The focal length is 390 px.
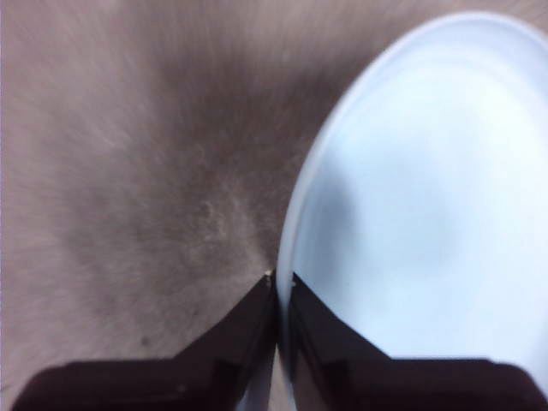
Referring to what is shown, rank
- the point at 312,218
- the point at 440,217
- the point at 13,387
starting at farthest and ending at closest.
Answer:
the point at 13,387, the point at 440,217, the point at 312,218

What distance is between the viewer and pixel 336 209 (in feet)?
0.510

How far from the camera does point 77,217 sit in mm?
222

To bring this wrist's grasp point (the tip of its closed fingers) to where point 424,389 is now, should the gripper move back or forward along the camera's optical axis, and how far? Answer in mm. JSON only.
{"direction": "back", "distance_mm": 80}

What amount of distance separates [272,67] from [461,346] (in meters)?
0.185

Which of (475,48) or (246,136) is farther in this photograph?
(246,136)

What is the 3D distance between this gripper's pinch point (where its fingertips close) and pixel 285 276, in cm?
1.6

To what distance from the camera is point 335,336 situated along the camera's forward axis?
8.7cm

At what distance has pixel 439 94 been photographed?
0.557 feet

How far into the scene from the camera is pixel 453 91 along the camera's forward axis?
17.3cm

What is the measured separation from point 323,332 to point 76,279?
0.583 ft

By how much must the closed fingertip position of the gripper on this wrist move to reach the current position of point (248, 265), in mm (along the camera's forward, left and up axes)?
(87, 18, -7)

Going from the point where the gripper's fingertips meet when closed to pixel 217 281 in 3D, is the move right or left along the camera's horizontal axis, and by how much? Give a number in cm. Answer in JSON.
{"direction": "left", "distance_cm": 3.5}

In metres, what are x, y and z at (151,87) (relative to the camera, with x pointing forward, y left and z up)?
(0.234, 0.078, 0.071)

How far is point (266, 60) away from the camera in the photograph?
0.238 metres

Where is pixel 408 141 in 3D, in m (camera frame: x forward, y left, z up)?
(0.167, -0.055, 0.028)

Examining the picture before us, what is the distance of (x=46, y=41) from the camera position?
0.237 m

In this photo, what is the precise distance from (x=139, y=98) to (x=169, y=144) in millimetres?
34

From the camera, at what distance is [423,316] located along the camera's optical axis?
0.181 m

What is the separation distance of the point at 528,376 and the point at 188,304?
0.185 metres

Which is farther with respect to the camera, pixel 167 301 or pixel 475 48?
pixel 167 301

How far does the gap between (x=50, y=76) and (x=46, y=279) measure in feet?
0.394

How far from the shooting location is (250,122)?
0.760 feet

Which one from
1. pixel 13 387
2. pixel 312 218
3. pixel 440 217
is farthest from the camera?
pixel 13 387

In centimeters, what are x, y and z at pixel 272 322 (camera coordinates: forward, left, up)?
(11.3, 0.2, -3.4)

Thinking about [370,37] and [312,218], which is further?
[370,37]
